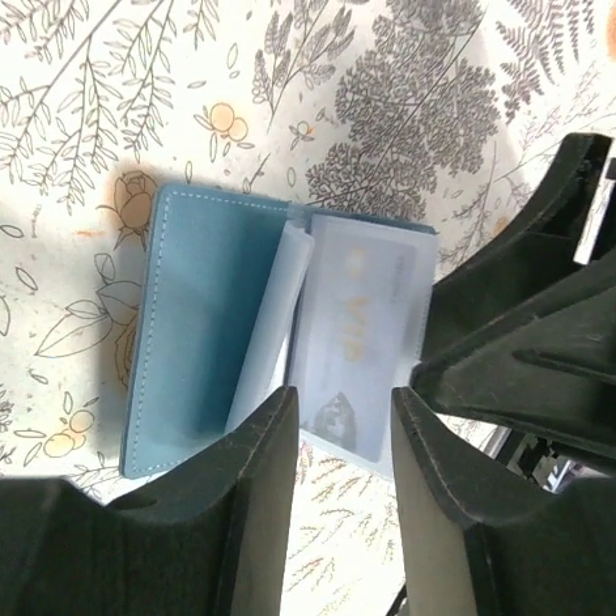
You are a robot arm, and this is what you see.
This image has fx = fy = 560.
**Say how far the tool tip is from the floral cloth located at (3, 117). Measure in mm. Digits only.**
126

